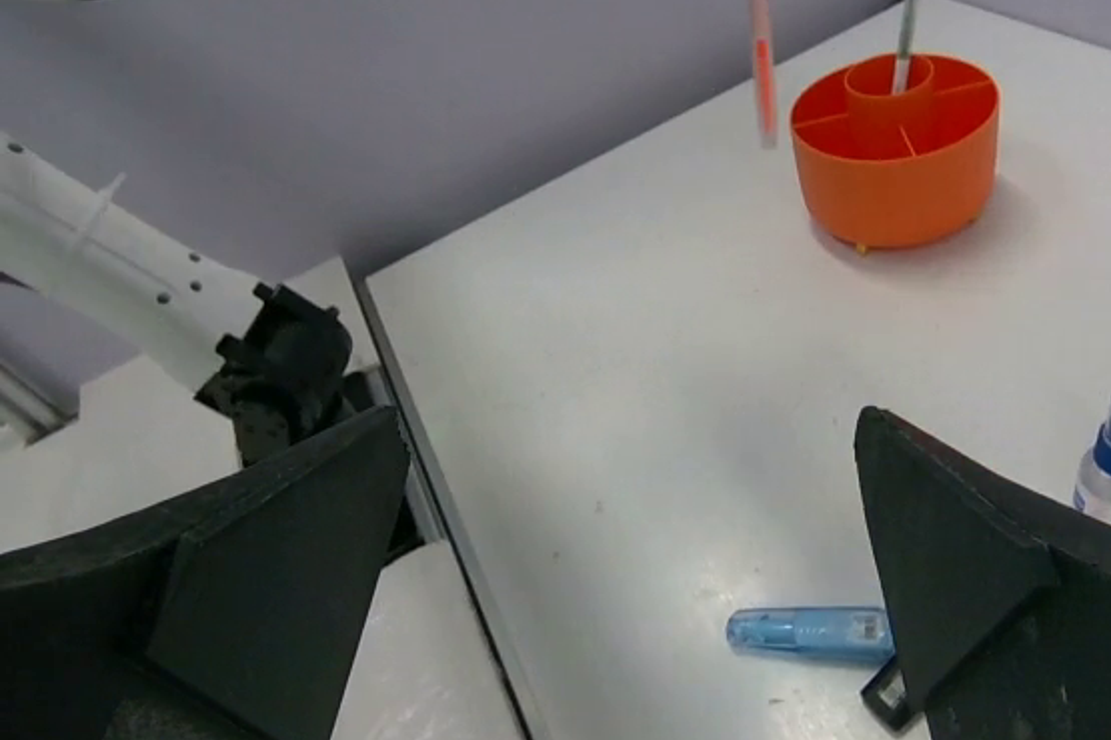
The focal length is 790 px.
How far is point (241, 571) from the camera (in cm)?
9.3
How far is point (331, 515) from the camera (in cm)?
11.6
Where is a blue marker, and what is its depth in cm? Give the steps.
Position in the image: (851, 637)
Edges: (810, 609), (810, 659)
Span in pixels = 659 - 609 = 50 px
Physical span ~ 2.4 cm
Depth = focal length * physical span / span in pixels = 790 * 2.4 / 50 = 37.9 cm
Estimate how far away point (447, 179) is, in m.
0.805
